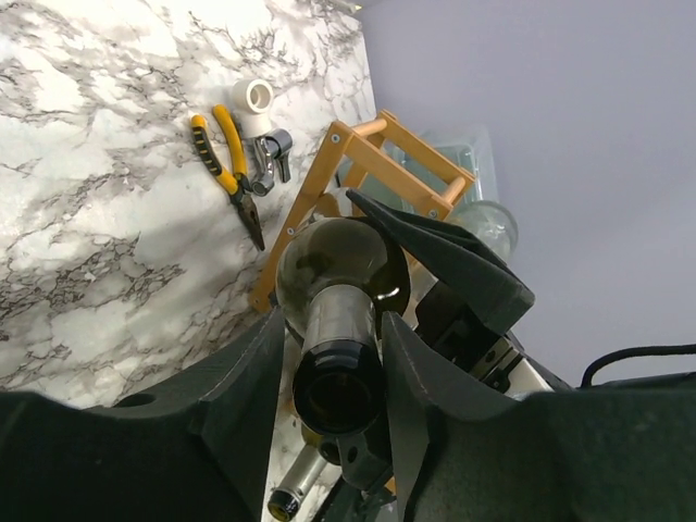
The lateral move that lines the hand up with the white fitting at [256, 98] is 9.6 centimetres to the left.
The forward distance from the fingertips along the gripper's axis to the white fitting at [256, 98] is 35.2 centimetres.
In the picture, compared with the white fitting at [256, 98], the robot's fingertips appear lower.
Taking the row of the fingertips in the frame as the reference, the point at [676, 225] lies above it.
